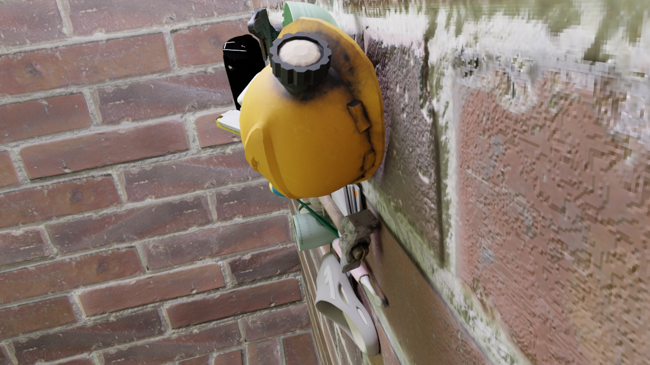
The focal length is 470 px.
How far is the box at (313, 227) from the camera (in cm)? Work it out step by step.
Endpoints: (298, 207), (335, 239)
Real size ~ 12.9 cm
Apparent size = sqrt((335 - 298)**2 + (239 - 207)**2) = 49 px
Depth = focal length * real size / apparent size = 470 * 12.9 / 49 = 123.7 cm
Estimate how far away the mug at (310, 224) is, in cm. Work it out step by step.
Endpoints: (300, 200), (300, 251)
Real size ~ 11.5 cm
Apparent size = 251 - 200 = 51 px
Depth = focal length * real size / apparent size = 470 * 11.5 / 51 = 106.0 cm
